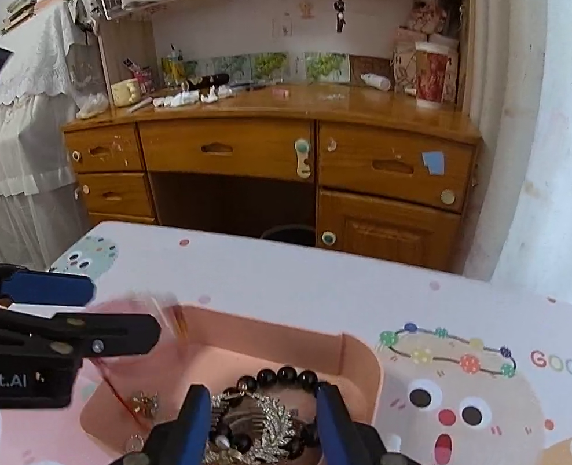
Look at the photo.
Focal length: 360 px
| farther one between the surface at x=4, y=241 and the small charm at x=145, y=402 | the surface at x=4, y=241 |
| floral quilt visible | false |
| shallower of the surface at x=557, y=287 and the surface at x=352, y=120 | the surface at x=557, y=287 |
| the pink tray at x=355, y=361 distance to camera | 234 mm |
